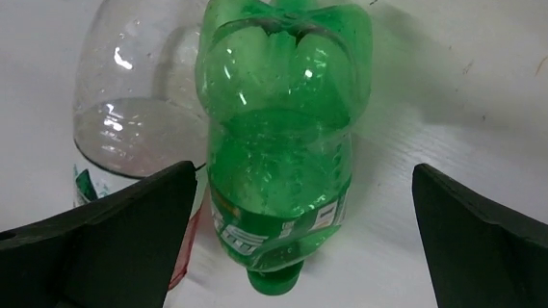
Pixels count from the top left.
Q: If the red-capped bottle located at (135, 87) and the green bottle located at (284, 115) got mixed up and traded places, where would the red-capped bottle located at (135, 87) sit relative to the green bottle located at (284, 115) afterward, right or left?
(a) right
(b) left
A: (a) right
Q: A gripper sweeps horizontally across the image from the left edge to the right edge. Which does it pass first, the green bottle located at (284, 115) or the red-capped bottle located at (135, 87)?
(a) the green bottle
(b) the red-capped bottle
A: (b) the red-capped bottle
